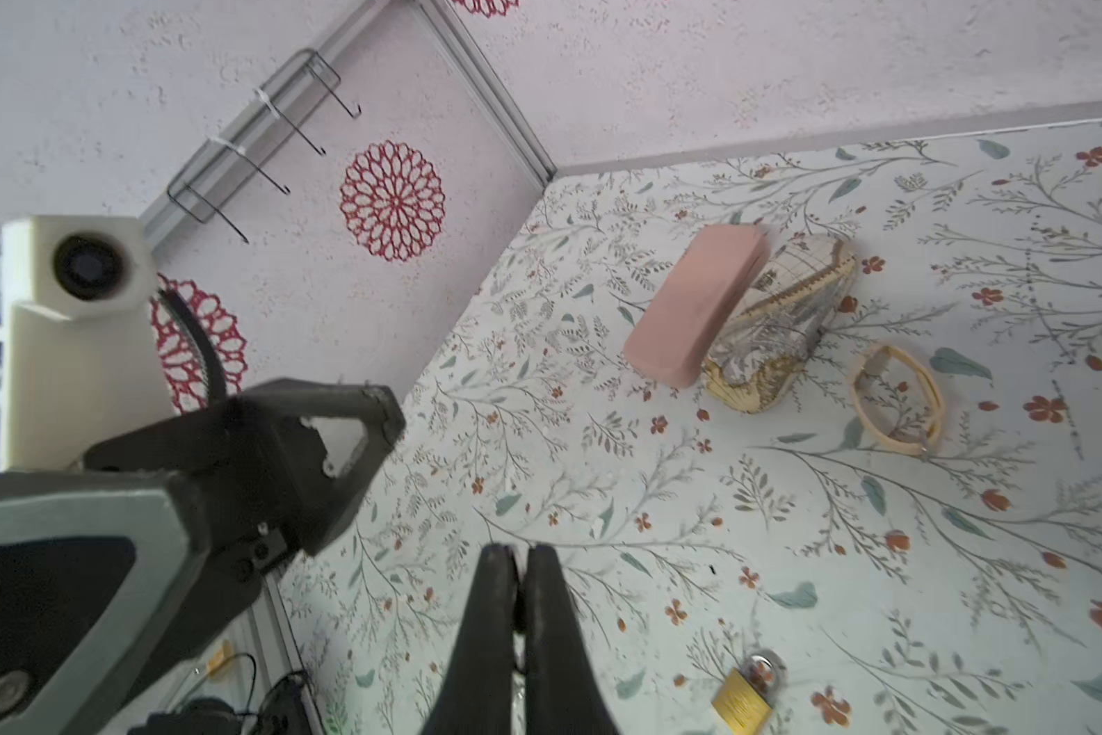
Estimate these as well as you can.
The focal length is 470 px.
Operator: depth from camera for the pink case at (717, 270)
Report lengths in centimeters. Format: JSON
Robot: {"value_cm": 43.8}
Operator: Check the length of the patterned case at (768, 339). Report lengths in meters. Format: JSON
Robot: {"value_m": 0.159}
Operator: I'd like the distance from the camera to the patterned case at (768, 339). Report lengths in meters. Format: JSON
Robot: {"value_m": 0.361}
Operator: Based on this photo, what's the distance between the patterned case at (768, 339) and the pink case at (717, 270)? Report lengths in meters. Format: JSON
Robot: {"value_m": 0.096}
